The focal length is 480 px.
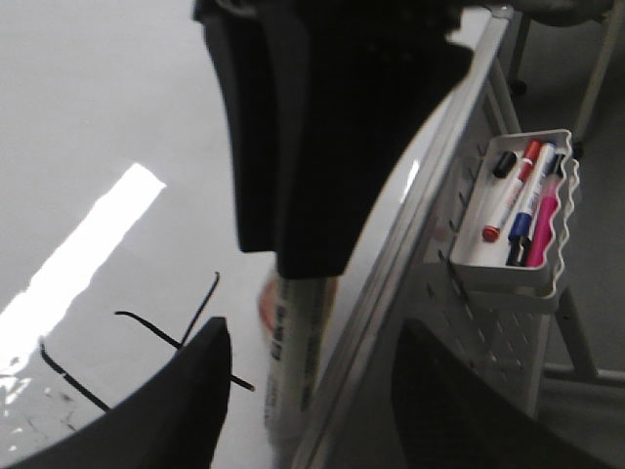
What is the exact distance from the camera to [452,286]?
0.478 metres

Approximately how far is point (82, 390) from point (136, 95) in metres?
0.191

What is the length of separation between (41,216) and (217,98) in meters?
0.138

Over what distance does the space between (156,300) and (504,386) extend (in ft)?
1.529

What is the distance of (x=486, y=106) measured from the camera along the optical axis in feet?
1.857

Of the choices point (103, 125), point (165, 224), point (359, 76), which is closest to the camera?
point (359, 76)

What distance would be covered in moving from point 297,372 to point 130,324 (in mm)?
130

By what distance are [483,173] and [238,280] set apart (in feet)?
1.256

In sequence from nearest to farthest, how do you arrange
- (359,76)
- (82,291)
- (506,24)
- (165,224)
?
(359,76), (82,291), (165,224), (506,24)

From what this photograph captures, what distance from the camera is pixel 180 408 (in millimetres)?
76

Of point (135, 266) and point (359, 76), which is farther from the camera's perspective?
point (135, 266)

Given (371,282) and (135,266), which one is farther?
(371,282)

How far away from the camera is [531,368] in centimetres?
64.6

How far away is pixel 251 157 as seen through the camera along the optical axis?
13.3 centimetres

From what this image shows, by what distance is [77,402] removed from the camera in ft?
0.727

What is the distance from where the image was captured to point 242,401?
0.774 feet

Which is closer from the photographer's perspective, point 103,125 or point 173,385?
point 173,385

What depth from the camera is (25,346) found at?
23.0 cm

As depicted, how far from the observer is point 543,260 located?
0.433m

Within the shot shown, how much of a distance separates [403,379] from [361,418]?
16.6 centimetres

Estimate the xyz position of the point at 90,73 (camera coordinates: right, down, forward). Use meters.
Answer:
(-0.150, -0.095, 0.328)

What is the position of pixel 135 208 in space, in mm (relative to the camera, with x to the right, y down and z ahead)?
(-103, -4, 280)

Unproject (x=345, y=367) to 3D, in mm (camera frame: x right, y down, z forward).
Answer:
(17, 79, 251)
